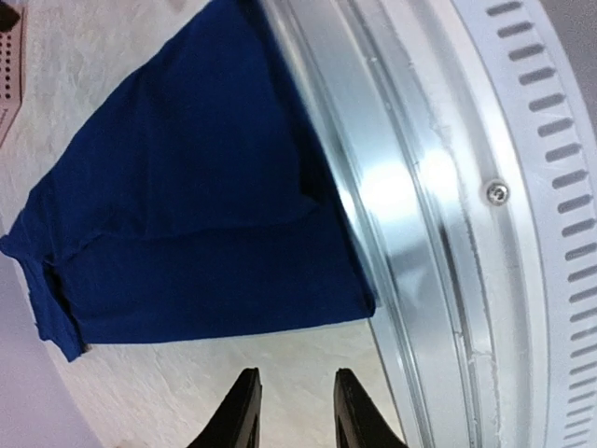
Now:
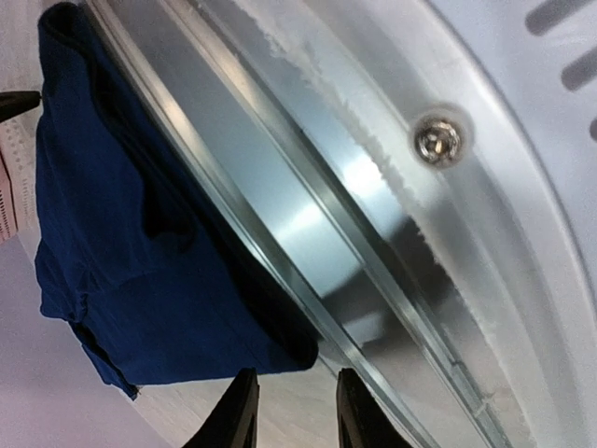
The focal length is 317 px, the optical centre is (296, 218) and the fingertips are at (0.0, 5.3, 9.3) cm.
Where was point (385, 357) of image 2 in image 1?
[416, 310]
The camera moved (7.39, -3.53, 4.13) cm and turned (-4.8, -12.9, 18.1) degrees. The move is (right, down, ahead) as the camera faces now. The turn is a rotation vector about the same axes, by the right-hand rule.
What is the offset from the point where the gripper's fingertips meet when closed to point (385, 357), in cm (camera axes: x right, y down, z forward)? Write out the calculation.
Same point in image 1: (416, 310)
Lens distortion: too large to triangulate
Estimated depth: about 9.1 cm
Right of the camera: about 2.8 cm
Down from the camera: about 4.4 cm
Offset = (right, down, depth) - fingertips = (2.8, 4.4, 9.1) - (0.0, 5.3, 9.3) = (2.8, -0.9, -0.2) cm
Between the fingers? maybe
